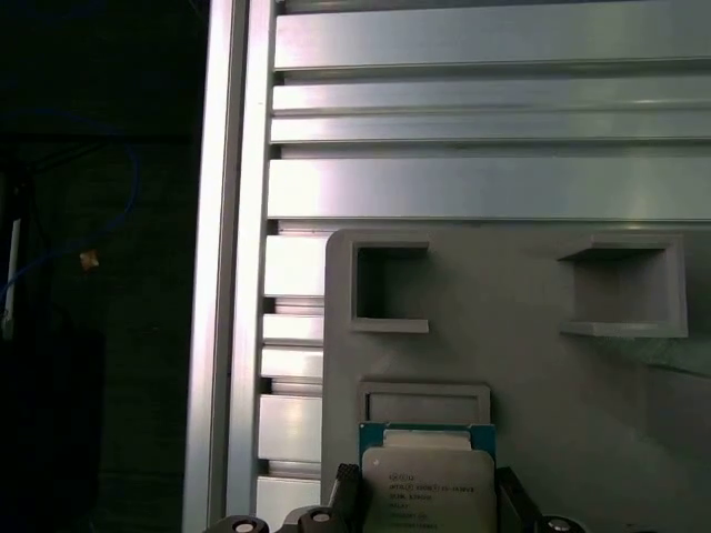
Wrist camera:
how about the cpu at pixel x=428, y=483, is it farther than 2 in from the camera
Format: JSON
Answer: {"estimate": true}
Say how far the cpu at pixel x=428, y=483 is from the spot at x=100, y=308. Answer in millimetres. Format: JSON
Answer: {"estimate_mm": 1203}
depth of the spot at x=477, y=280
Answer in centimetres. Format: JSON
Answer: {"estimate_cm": 20.5}
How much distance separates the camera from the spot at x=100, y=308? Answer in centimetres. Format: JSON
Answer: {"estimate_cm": 111.6}
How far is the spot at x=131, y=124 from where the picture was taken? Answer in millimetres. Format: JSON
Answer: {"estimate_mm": 1155}
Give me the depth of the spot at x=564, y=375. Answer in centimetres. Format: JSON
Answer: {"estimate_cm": 19.7}
